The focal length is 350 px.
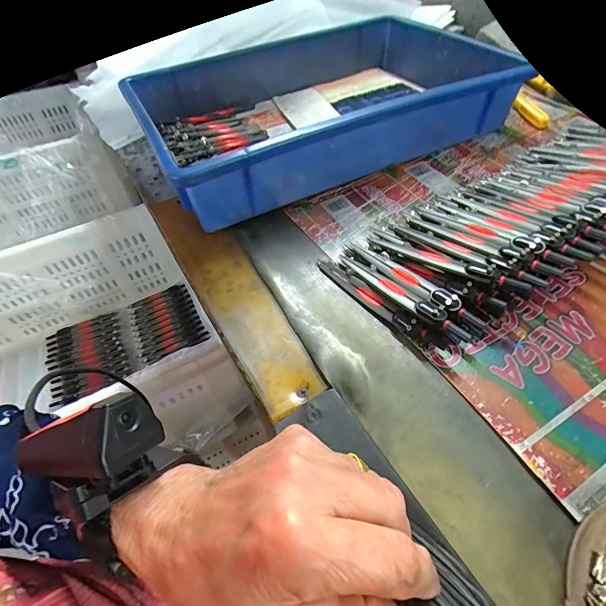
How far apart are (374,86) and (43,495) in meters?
0.615

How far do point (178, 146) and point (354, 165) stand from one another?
0.215 metres

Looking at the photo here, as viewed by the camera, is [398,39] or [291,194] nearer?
[291,194]

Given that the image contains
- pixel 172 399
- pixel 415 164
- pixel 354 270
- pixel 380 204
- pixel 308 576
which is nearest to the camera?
pixel 308 576

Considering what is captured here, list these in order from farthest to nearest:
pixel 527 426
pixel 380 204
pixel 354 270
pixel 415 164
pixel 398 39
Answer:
pixel 398 39 > pixel 415 164 > pixel 380 204 > pixel 354 270 > pixel 527 426

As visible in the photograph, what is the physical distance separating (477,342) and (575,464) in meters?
0.089

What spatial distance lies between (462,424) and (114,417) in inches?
7.79

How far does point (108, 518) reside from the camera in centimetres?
15.6

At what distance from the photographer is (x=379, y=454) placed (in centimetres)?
20.2

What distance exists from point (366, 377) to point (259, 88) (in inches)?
19.35

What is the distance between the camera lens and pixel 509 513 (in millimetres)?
189

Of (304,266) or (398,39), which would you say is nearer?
(304,266)

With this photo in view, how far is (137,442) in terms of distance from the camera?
0.511 feet

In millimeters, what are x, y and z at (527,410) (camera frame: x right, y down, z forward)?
(143, 69, 221)

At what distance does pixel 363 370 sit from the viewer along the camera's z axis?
24.3cm

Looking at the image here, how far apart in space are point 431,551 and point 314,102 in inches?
21.41

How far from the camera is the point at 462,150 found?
419 millimetres

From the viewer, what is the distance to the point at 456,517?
0.622 feet

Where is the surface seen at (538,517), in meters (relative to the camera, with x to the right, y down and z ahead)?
(0.127, 0.116, 0.187)

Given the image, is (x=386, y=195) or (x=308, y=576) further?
(x=386, y=195)

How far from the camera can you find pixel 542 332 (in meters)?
0.257

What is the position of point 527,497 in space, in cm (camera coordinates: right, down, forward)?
(12.5, 10.8, 19.2)

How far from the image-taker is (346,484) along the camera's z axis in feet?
0.450
